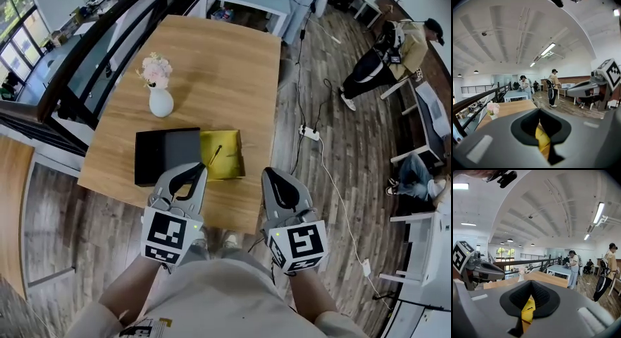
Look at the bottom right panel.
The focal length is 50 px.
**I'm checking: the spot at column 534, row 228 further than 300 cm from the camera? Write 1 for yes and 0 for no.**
1

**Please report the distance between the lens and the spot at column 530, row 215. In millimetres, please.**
Relative to the camera, the spot at column 530, row 215 sits at a depth of 1957 mm.

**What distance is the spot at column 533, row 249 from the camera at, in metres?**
In camera coordinates, the spot at column 533, row 249 has a depth of 6.850 m.

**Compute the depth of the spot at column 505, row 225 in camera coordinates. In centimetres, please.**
The spot at column 505, row 225 appears at a camera distance of 353.3 cm.

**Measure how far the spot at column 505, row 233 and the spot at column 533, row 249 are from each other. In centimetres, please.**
The straight-line distance between the spot at column 505, row 233 and the spot at column 533, row 249 is 416.1 cm.

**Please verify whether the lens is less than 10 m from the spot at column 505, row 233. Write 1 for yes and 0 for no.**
1

